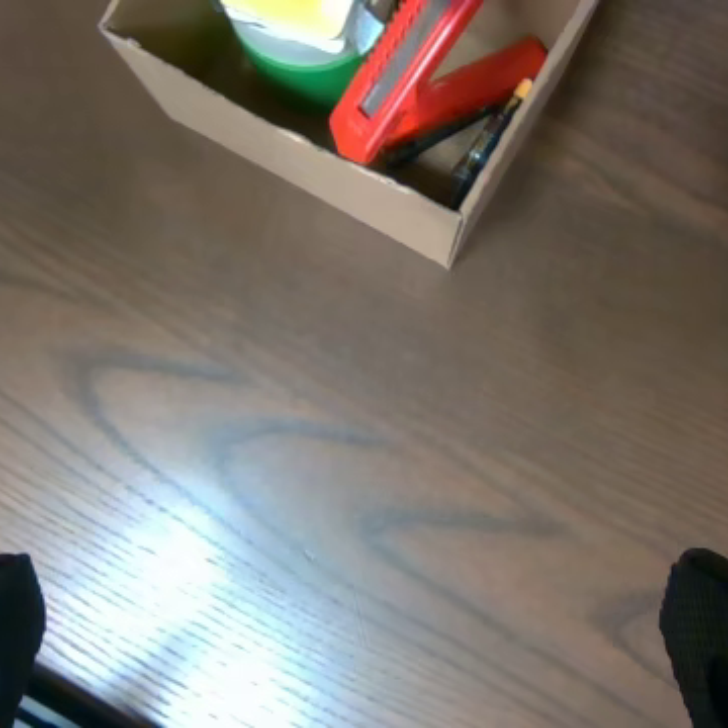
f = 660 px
Query: How far off is the box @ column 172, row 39 from the fingertips in each gripper direction?
A) left: 9.5 cm; up: 8.3 cm; forward: 31.4 cm
B) right: 9.5 cm; down: 8.3 cm; forward: 31.4 cm
C) left: 9.5 cm; down: 8.3 cm; forward: 31.4 cm
D) right: 9.5 cm; up: 8.3 cm; forward: 31.4 cm
Result: A
